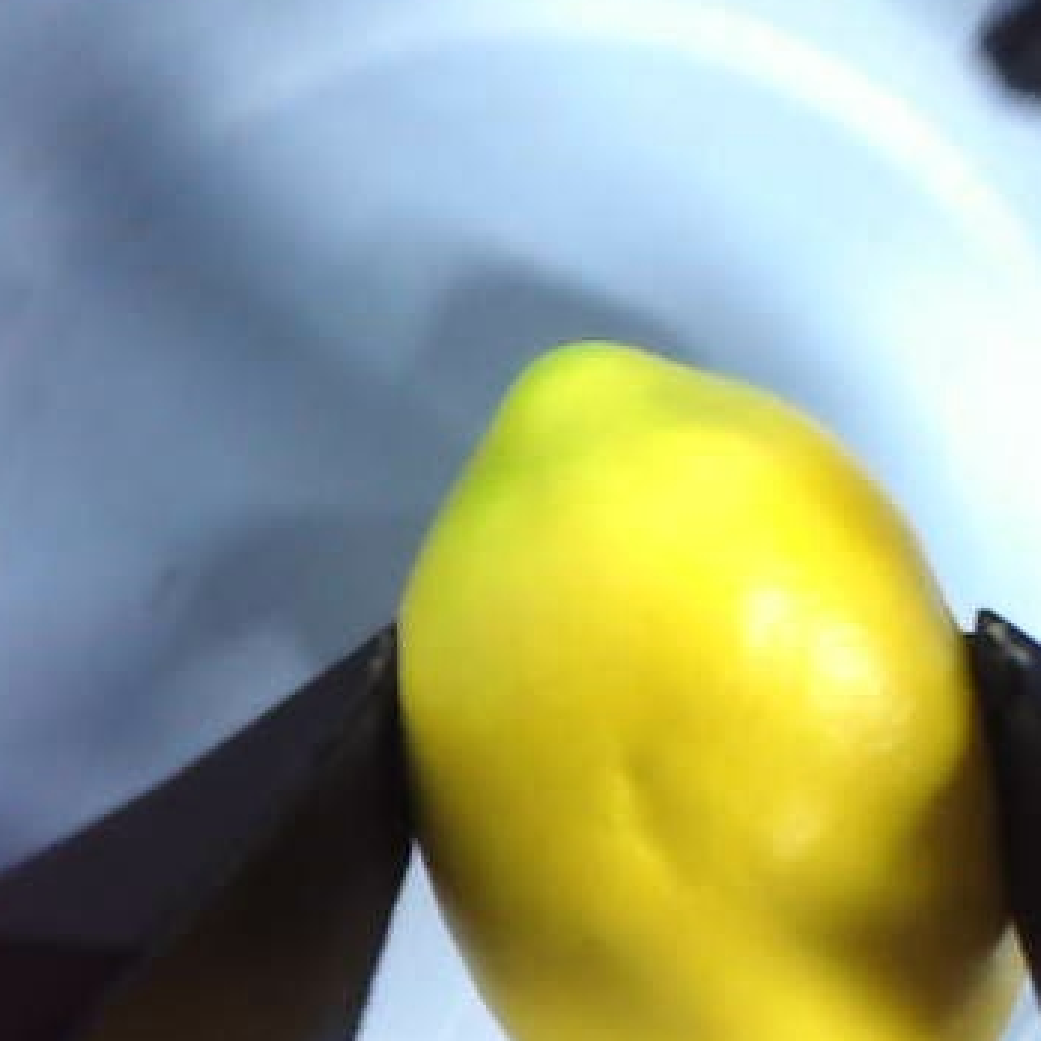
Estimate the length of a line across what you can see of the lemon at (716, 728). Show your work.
True size: about 5.0 cm
Endpoints: (413, 782), (974, 684)
Size in the image = sqrt((974 - 413)^2 + (782 - 684)^2) = 569 px
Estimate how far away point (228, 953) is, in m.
0.087
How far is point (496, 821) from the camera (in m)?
0.111
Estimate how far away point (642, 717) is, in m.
0.107
